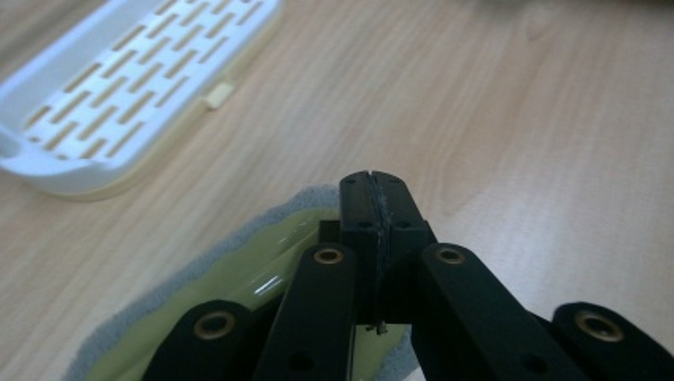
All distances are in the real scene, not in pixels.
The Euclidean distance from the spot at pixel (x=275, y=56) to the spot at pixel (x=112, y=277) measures 5.4 inches.
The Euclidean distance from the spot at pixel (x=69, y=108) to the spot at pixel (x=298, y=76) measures 4.4 inches.
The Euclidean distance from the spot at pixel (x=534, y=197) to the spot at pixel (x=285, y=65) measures 5.7 inches.
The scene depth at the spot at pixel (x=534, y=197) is 6.4 inches.
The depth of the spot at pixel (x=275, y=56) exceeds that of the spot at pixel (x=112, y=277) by 1.9 inches.
